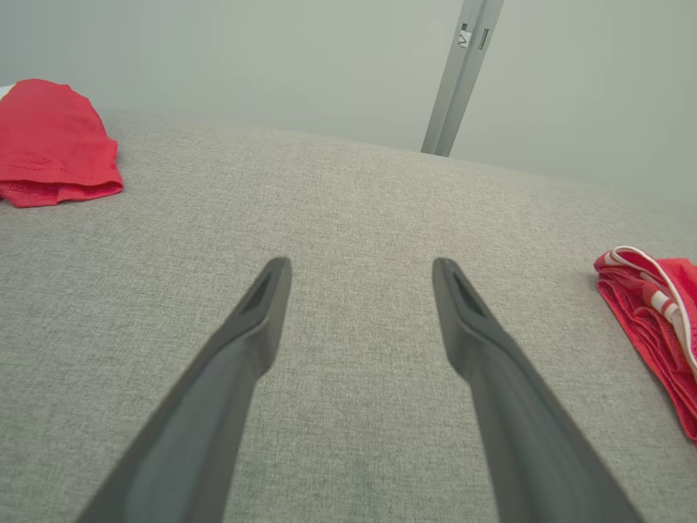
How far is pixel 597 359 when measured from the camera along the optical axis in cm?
22.2

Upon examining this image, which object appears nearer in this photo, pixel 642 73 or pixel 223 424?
pixel 223 424

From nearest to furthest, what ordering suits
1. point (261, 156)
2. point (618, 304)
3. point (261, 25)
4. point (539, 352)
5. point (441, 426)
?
point (441, 426), point (539, 352), point (618, 304), point (261, 156), point (261, 25)

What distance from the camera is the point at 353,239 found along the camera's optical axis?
0.884ft

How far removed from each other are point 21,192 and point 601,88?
0.91 meters

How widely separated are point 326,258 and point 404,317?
0.07 meters

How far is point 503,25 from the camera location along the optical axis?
61.8cm

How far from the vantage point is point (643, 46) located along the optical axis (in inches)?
24.63

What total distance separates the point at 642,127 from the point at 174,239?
36.59 inches

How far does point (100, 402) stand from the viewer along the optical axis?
0.533ft

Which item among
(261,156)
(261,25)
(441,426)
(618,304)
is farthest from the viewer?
(261,25)

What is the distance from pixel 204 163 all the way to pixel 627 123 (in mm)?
850

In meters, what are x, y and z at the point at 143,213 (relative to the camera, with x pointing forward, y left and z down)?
(0.258, 0.152, -0.036)

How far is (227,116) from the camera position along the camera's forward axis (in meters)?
0.72

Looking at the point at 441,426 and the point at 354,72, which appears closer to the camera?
the point at 441,426

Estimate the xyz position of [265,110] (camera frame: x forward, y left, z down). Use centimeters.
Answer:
(71.6, 17.2, -31.2)

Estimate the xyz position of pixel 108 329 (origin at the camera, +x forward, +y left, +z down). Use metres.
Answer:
(0.187, 0.128, 0.036)

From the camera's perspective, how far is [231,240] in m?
0.25

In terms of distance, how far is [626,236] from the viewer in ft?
1.14

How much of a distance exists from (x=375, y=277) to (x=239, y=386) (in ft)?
0.58

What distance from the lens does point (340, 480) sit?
158mm

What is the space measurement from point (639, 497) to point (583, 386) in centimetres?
5.8
